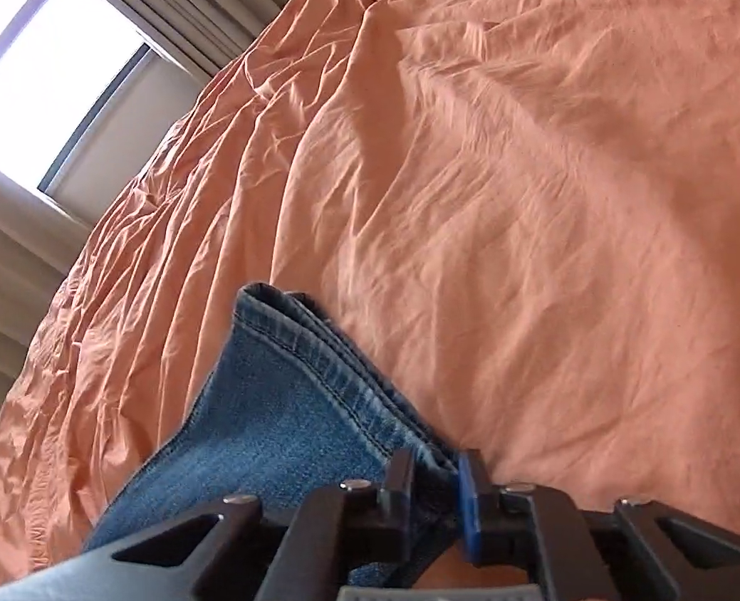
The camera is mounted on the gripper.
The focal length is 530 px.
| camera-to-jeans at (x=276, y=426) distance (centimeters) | 21.0 |
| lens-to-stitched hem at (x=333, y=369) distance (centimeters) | 20.3 |
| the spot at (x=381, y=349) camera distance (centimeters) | 21.3 |
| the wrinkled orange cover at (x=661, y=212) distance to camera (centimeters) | 14.9 |
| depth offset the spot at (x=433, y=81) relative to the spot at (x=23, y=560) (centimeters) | -15.4 |
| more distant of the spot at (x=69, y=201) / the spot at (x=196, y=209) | spot at (x=69, y=201) |
